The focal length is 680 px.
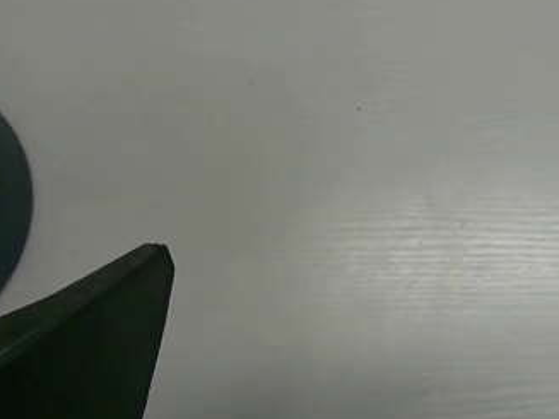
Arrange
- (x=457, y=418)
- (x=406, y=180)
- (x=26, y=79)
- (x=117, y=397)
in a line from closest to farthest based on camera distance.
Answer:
(x=117, y=397)
(x=457, y=418)
(x=406, y=180)
(x=26, y=79)

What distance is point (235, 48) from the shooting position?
381 mm

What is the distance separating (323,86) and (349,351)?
5.62 inches

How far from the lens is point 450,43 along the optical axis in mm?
365

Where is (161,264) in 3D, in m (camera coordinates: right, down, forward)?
(-0.025, 0.011, 0.151)

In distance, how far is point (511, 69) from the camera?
1.176 feet

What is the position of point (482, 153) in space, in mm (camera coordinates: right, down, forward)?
(110, -30, 353)

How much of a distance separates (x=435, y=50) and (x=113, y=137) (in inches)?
7.23

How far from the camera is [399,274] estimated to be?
0.348 metres

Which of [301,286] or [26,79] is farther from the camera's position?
[26,79]

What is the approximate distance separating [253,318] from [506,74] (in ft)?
0.624

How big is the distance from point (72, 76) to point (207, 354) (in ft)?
0.562

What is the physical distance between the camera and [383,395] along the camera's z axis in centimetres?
33.9

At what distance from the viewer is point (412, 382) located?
338 millimetres

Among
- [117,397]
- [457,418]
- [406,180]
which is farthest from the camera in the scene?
[406,180]

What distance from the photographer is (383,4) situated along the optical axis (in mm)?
375

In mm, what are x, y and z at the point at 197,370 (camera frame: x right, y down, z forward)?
(-40, 80, 354)

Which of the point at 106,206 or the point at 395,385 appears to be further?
the point at 106,206

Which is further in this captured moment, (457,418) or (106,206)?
(106,206)

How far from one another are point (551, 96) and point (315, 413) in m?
0.210

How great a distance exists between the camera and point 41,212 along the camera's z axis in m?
0.379

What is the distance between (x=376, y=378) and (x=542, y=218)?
0.120 meters

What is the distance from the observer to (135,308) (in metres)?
0.133
